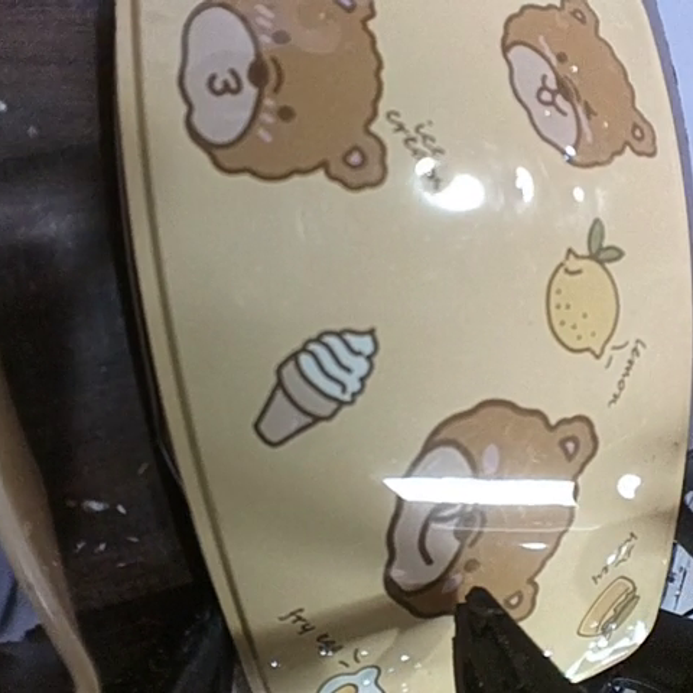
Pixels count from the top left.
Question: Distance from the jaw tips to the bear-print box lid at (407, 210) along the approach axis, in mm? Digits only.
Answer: 15

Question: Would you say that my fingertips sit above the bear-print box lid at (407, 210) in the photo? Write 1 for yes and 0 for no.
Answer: 0

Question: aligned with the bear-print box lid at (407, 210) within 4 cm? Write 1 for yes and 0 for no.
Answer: 0

